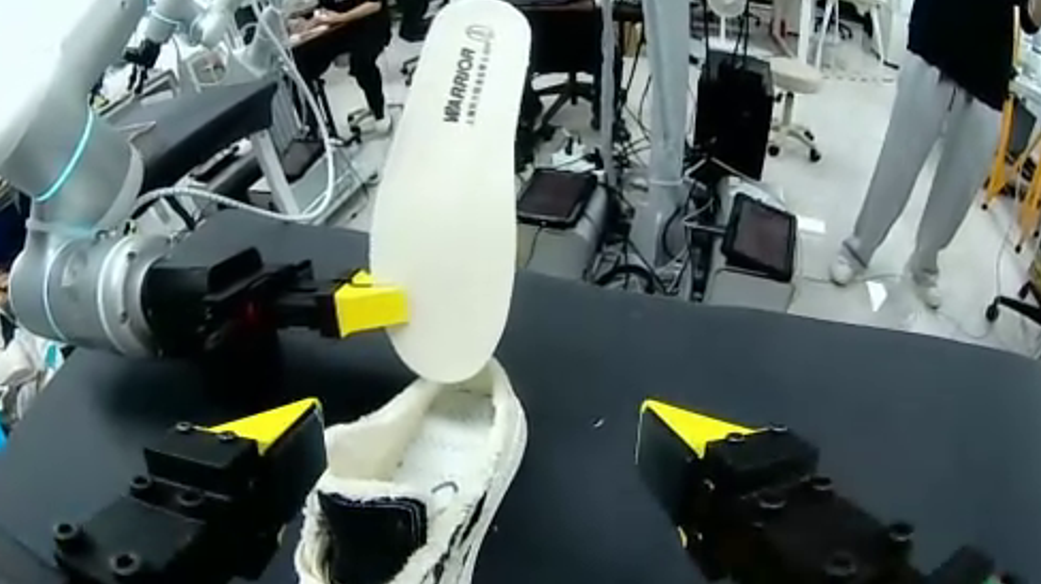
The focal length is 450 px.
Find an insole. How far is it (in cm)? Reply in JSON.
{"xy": [453, 186], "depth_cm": 24.2}
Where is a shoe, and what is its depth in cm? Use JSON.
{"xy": [397, 582], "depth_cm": 15.1}
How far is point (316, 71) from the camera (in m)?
2.236
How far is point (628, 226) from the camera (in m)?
1.338
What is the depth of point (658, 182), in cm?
110.7
